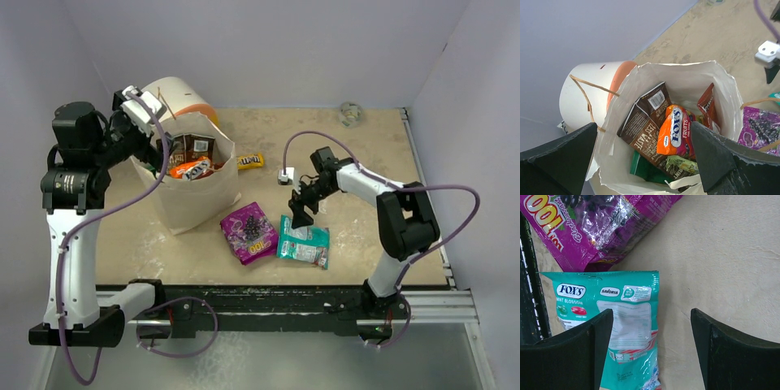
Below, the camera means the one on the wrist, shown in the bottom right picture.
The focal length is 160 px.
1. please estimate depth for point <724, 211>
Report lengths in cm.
Roughly 15.7 centimetres.
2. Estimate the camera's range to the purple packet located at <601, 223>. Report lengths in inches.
5.4 inches, roughly.
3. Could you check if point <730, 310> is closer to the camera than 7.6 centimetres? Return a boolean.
false
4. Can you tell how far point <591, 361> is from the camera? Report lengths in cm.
Its depth is about 9.8 centimetres.
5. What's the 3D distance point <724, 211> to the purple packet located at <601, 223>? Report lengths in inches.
About 4.7 inches.
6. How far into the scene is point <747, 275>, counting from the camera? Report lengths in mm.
Roughly 158 millimetres from the viewpoint.
